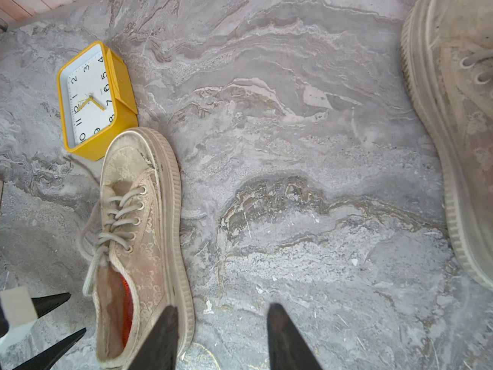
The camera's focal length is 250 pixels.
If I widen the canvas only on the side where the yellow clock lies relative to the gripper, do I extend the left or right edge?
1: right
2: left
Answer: 2
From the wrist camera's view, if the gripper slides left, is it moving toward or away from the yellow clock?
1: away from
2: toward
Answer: 2
